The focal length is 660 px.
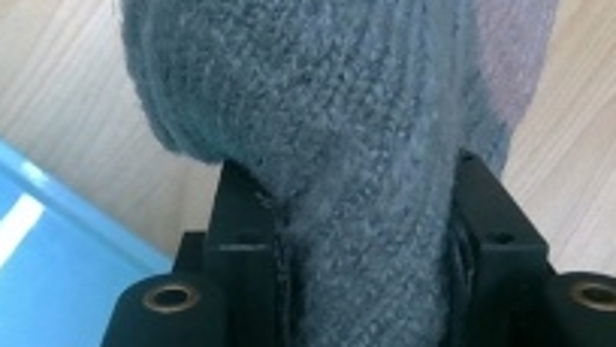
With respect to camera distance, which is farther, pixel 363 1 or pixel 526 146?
pixel 526 146

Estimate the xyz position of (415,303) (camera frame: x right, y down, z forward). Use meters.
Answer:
(0.014, 0.017, 0.084)

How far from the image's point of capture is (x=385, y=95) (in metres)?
0.084

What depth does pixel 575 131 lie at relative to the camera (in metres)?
0.278

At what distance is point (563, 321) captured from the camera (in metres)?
0.072

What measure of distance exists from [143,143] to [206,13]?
0.632 feet

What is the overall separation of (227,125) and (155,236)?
17.9 centimetres

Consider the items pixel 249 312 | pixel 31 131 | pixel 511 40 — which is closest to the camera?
pixel 249 312

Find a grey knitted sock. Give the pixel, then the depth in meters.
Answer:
[330,73], 0.083 meters

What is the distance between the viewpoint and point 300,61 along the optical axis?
8.4 centimetres

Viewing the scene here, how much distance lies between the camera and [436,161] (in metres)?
0.087

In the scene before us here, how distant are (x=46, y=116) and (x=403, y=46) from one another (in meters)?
0.222

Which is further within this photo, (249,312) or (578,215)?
(578,215)

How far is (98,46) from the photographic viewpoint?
0.913ft

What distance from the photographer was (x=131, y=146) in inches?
10.60

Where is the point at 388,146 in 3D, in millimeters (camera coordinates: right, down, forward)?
(10, -3, 84)

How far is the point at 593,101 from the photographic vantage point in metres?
0.282

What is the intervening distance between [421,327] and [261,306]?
21mm
